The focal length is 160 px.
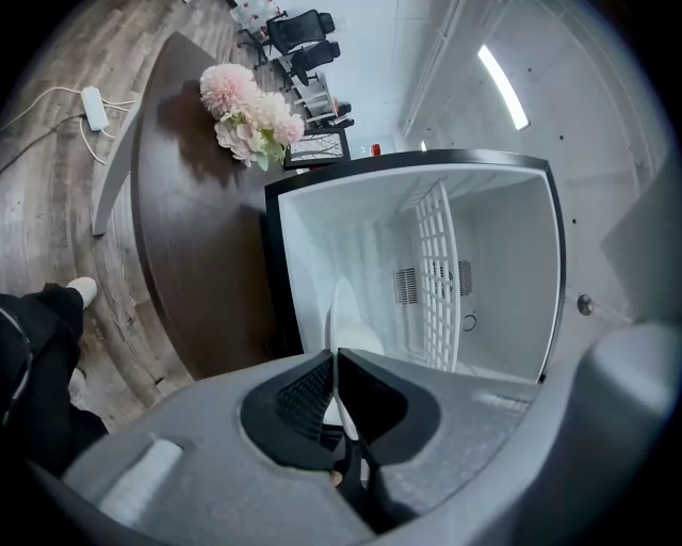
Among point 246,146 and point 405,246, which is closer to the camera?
point 246,146

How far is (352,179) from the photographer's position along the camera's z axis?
182mm

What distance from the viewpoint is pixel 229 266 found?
0.164 meters

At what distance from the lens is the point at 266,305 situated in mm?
223

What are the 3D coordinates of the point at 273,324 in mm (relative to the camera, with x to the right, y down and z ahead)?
(-102, 81, 229)

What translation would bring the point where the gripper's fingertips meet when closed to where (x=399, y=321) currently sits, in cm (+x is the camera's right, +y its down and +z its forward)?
(14.7, 7.7, 28.8)

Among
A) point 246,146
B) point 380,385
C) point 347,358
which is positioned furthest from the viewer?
point 246,146

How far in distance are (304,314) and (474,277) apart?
42.3 centimetres

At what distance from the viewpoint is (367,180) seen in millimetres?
184

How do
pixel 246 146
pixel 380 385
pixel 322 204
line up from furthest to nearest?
pixel 322 204
pixel 246 146
pixel 380 385

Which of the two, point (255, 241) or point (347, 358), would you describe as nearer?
point (347, 358)

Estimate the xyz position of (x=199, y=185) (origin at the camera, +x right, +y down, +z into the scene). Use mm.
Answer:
(-147, -91, 124)

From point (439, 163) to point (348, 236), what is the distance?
0.262m

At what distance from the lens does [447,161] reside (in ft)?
0.512

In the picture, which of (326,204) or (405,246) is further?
(405,246)

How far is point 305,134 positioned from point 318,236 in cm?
28.0

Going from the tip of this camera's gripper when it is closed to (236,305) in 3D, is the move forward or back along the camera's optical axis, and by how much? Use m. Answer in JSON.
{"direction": "forward", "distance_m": 0.057}

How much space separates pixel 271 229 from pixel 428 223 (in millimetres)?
258

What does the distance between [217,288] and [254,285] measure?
57 millimetres

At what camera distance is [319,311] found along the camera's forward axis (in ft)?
0.875

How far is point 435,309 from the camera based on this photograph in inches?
10.89

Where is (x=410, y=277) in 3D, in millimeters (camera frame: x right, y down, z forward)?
(177, 15, 383)

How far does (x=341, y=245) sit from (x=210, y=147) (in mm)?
323

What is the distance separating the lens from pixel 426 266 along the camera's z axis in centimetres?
30.3

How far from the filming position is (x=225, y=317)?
0.490 feet

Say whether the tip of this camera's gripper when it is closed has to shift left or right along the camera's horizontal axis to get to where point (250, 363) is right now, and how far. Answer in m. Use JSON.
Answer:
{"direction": "left", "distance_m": 0.119}

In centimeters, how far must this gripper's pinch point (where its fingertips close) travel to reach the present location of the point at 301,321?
12.3
